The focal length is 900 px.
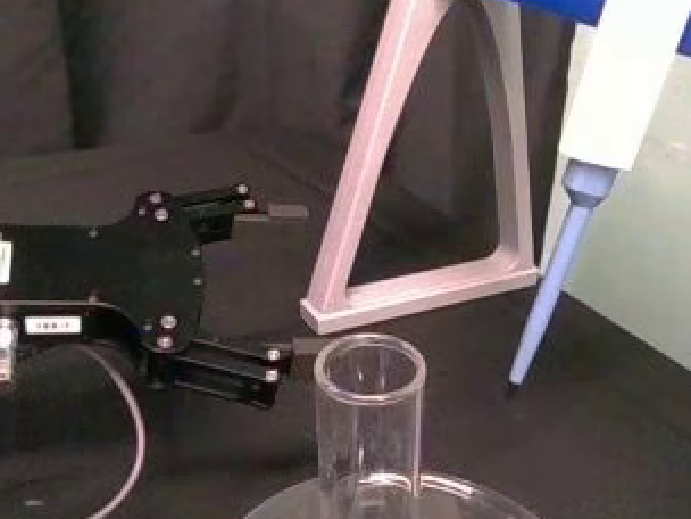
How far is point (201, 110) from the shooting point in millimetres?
822

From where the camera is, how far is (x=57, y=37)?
717 millimetres

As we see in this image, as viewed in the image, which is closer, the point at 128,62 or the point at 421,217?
the point at 421,217

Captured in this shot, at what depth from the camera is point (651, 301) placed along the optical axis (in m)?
0.93

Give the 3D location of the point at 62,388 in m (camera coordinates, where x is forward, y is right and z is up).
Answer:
(0.467, -0.150, -0.068)

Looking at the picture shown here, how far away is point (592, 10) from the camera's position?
381 mm

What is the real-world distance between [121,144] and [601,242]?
1.675ft

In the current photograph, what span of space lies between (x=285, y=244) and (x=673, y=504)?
0.31m

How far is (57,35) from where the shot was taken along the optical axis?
0.72 m

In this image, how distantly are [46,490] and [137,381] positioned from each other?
87 mm

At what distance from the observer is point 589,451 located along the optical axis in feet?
1.51

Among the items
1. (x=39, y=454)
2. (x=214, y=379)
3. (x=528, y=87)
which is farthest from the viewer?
(x=528, y=87)

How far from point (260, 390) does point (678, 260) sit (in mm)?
642

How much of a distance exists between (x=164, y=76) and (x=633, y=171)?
0.47 m

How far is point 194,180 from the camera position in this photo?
72.8 cm

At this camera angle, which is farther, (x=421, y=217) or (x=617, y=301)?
(x=617, y=301)

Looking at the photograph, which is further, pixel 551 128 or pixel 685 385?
pixel 551 128

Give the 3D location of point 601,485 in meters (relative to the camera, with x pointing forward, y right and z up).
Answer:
(0.439, 0.123, -0.109)

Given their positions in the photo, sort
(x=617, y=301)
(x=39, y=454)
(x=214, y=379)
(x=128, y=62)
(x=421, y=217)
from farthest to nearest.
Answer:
(x=617, y=301) → (x=128, y=62) → (x=421, y=217) → (x=39, y=454) → (x=214, y=379)

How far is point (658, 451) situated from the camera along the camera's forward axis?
0.46m

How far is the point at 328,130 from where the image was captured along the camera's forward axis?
0.87 metres

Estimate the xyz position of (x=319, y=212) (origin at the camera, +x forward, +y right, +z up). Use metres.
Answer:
(0.690, -0.021, 0.036)

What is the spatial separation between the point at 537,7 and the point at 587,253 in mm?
617
